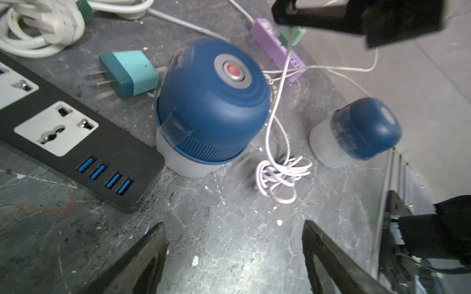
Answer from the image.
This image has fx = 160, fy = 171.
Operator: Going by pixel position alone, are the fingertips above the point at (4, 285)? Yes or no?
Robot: yes
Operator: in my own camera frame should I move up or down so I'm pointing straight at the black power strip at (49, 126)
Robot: up
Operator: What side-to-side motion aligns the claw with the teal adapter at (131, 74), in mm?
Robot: left: 113 mm
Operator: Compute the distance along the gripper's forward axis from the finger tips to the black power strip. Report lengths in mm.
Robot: 56 mm
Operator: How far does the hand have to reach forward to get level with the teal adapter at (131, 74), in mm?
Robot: 129 mm
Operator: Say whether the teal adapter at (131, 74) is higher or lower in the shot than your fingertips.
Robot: higher
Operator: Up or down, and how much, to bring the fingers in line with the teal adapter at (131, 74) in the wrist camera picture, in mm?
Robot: up: 67 mm
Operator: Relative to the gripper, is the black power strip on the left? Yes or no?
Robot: yes
